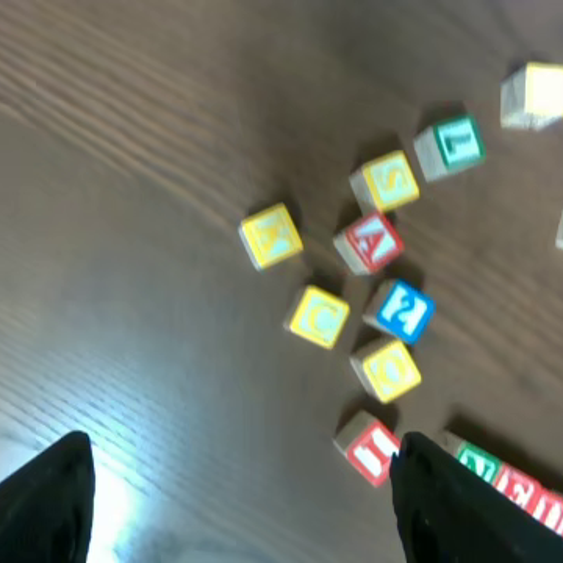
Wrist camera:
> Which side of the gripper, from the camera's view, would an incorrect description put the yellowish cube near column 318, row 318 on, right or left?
left
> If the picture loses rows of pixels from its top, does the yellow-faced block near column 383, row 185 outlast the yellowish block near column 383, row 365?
no
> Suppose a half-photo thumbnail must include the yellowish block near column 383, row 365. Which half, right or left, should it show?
right
